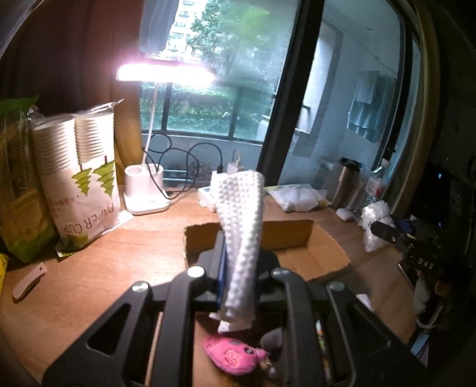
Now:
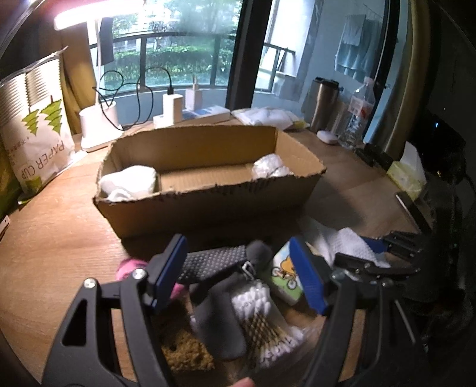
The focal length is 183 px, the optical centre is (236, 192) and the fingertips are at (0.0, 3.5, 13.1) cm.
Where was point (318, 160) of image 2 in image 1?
[345, 253]
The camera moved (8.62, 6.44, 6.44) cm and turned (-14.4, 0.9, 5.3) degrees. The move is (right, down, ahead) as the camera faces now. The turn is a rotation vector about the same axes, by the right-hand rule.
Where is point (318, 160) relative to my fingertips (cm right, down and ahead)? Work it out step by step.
Same point in image 1: (345, 253)
Lens distortion: too large to triangulate
Estimated depth ≈ 22.5 cm
Right of the camera ≈ 11.0 cm
Down from the camera ≈ -4.3 cm
Offset = (right, down, depth) - fingertips = (11.0, -4.3, 22.5) - (0.0, 3.5, 13.1) = (11.0, -7.8, 9.4) cm
Between the fingers? no
